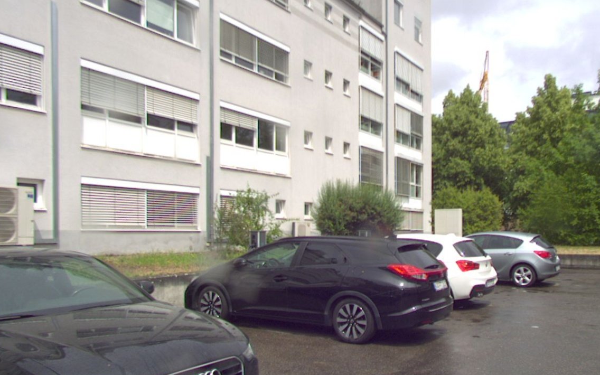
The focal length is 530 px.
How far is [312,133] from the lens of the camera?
23853mm

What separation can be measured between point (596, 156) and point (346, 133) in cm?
1248

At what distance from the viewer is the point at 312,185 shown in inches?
932

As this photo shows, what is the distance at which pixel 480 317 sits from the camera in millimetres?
9261

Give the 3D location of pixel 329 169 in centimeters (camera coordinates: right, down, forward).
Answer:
(140, -81, 2486)

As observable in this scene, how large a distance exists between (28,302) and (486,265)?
25.7 feet

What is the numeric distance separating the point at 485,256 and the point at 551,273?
486 centimetres

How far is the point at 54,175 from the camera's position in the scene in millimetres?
14003

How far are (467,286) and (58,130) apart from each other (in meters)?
10.8

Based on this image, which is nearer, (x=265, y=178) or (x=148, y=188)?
(x=148, y=188)

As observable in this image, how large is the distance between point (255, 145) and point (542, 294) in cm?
1204

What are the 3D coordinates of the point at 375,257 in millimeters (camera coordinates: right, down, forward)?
(1037, 933, 7132)

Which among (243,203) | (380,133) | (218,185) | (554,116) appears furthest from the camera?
(554,116)

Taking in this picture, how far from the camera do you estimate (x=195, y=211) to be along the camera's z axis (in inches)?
714

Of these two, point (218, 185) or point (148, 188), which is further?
point (218, 185)

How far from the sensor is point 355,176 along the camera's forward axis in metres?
27.0

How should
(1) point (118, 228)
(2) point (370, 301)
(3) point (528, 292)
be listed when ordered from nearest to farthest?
(2) point (370, 301) < (3) point (528, 292) < (1) point (118, 228)

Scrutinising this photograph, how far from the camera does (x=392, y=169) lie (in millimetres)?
30687

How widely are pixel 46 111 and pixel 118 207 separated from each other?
10.2 feet

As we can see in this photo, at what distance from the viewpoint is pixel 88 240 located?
575 inches

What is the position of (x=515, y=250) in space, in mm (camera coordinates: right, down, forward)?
(5898, 1644, 13914)

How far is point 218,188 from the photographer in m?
18.8

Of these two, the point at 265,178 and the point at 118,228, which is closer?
the point at 118,228
